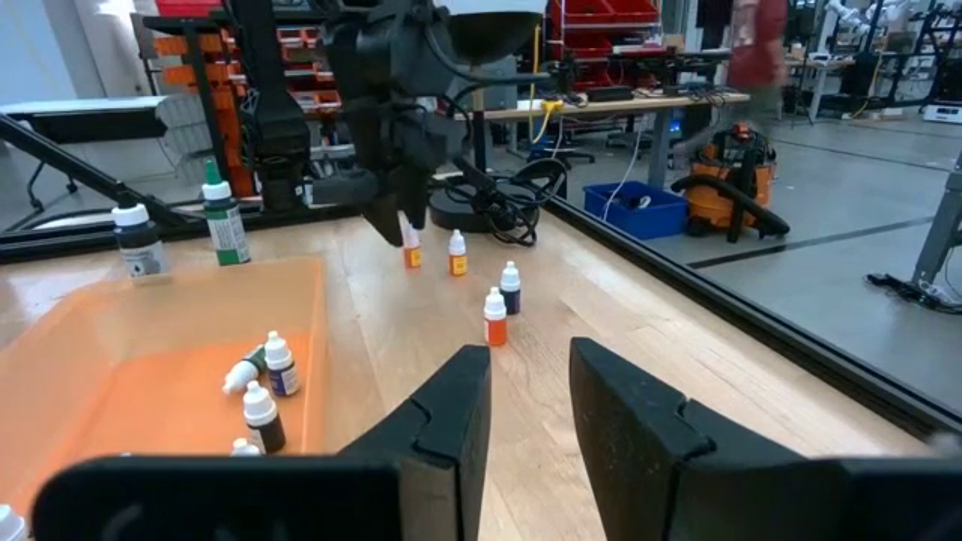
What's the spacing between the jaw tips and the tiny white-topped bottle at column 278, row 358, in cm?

27.9

